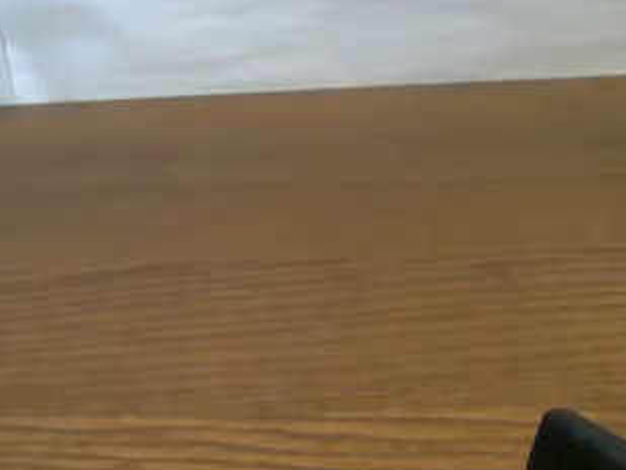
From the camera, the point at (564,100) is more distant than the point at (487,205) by 5.6 in.
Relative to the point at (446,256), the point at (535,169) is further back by 3.5 in.
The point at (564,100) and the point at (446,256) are 10.4 in apart.
